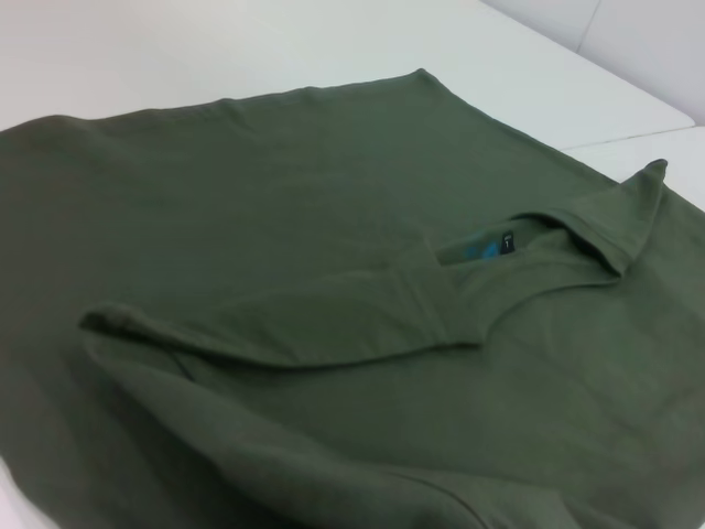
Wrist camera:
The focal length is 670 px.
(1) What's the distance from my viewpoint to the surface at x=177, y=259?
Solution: 0.358 meters
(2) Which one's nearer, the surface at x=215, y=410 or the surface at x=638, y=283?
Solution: the surface at x=215, y=410
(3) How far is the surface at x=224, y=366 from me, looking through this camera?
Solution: 0.304 meters
